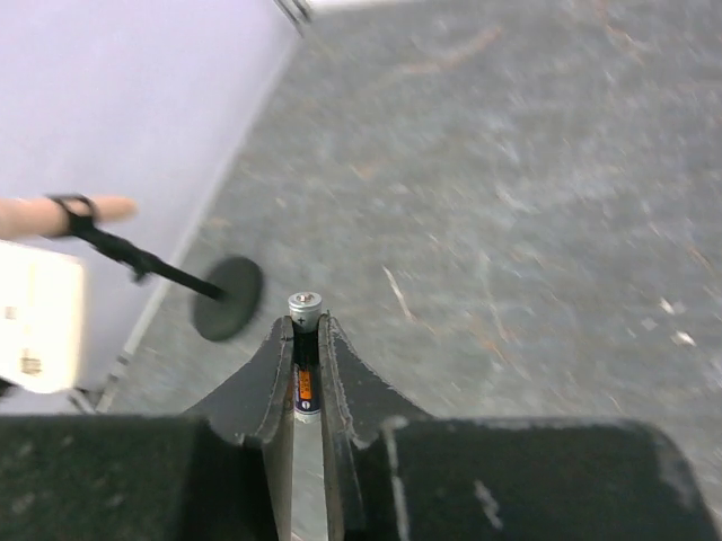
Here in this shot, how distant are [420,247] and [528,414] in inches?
7.40

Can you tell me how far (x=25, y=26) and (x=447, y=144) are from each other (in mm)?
525

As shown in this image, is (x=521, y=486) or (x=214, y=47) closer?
(x=521, y=486)

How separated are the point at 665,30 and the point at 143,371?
2.291 ft

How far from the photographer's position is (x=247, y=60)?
79.7 centimetres

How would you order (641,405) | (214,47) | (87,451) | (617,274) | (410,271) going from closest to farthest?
(87,451), (641,405), (617,274), (410,271), (214,47)

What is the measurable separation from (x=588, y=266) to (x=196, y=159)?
1.982ft

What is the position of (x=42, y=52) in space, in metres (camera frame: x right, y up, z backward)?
(-0.400, 0.275, -0.570)

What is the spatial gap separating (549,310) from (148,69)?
2.038 ft

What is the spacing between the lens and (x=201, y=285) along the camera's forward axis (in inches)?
22.43

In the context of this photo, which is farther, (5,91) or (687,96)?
(5,91)

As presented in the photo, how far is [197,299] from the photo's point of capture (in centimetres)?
62.1

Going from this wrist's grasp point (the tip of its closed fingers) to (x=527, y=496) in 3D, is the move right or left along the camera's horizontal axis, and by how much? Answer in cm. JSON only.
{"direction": "right", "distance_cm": 2.7}

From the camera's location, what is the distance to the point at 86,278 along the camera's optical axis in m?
0.176

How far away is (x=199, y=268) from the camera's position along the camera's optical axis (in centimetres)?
67.4

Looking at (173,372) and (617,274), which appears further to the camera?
(173,372)

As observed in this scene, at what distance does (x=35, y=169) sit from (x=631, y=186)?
673 millimetres

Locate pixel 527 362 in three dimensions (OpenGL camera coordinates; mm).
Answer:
(133, -74, -407)

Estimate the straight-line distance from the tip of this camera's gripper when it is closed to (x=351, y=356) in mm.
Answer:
42

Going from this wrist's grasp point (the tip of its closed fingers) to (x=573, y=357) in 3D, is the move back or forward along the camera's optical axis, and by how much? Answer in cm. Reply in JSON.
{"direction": "forward", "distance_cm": 24.3}

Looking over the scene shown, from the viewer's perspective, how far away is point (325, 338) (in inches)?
4.80

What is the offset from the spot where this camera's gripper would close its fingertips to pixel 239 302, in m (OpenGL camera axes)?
(-0.131, -0.021, -0.429)

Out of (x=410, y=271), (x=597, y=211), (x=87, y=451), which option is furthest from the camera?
(x=410, y=271)

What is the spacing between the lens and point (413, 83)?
600mm

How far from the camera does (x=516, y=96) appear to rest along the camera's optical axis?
51.6 cm

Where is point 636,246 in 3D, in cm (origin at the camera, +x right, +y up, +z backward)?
(21.4, 1.9, -40.2)

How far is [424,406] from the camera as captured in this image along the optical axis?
1.424 ft
